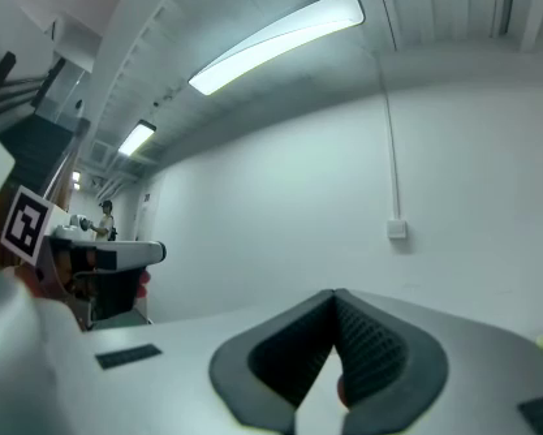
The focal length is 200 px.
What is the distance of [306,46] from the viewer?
3.617 ft

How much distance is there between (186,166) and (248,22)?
5.694 feet

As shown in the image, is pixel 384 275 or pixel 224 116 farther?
pixel 224 116

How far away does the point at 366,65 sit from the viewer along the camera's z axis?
1.034 meters

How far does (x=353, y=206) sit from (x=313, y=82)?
3.605ft

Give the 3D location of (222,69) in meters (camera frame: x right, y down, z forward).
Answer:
(-0.361, -0.886, 1.054)

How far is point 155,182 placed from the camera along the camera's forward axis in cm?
305.2

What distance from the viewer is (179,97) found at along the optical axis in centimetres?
184.9

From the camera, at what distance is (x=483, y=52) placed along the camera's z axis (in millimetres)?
474

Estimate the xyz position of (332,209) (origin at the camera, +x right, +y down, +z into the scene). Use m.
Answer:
(0.332, -0.043, 1.042)

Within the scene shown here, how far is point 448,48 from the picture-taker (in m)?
0.638

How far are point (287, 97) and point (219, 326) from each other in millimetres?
1924

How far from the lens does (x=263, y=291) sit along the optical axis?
127.4cm

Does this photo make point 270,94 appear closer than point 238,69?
No

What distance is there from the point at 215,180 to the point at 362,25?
172.9 centimetres

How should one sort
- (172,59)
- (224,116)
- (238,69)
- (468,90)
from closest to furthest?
(468,90) → (238,69) → (172,59) → (224,116)

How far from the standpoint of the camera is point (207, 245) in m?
1.756

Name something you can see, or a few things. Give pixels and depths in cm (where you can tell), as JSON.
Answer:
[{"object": "long strip", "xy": [275, 41], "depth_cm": 80.0}, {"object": "short strip", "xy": [139, 137]}]
